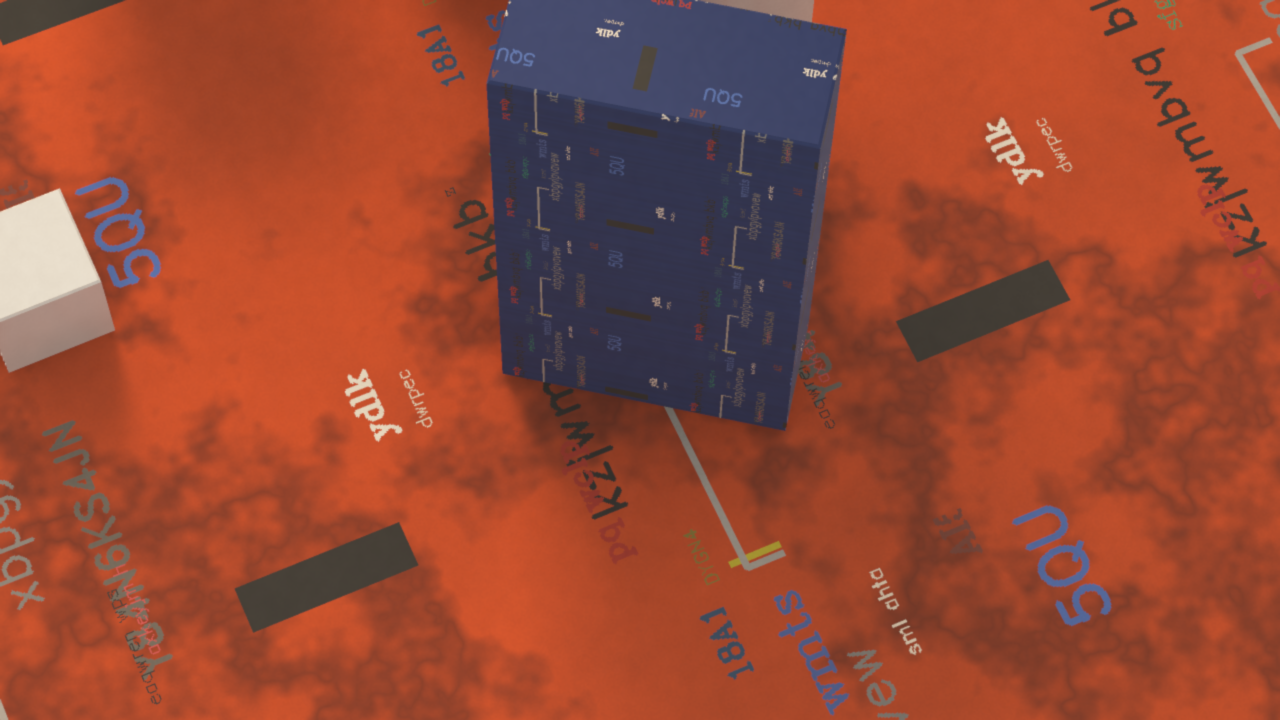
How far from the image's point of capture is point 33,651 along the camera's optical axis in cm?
105.1

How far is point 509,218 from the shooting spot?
994 mm

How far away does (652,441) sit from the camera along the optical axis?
108.3cm

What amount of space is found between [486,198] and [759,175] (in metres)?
0.198

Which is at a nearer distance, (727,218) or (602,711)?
(727,218)

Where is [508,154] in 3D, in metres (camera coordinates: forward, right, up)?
(0.959, -0.036, 0.057)

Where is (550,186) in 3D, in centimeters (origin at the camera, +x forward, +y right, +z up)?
(97.0, -2.5, 4.9)

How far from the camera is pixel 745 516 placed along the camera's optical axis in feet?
3.520

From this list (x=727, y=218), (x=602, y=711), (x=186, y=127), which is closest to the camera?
(x=727, y=218)

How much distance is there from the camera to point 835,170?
112.5 cm

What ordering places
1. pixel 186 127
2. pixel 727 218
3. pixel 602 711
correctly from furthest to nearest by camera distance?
pixel 186 127, pixel 602 711, pixel 727 218

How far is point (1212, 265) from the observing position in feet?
3.648

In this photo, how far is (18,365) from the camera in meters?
1.088

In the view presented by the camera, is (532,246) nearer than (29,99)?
Yes

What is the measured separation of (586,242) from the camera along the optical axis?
99.7 cm

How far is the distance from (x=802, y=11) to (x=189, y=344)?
219mm

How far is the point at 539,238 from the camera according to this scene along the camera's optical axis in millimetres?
1001

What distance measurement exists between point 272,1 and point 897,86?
208 mm

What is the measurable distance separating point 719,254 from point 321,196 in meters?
0.184

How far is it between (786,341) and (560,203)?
0.296ft

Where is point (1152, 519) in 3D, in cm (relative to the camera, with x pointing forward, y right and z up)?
(107.4, 15.9, -4.9)

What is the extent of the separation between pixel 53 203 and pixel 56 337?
4.2 centimetres
